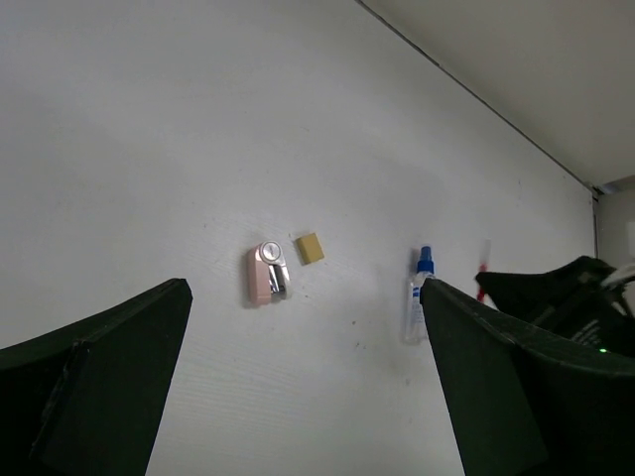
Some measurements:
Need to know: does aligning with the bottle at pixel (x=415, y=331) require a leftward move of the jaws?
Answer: no
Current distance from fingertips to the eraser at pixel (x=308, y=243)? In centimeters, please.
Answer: 30.1 centimeters
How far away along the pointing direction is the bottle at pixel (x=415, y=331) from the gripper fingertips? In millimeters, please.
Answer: 152 millimeters
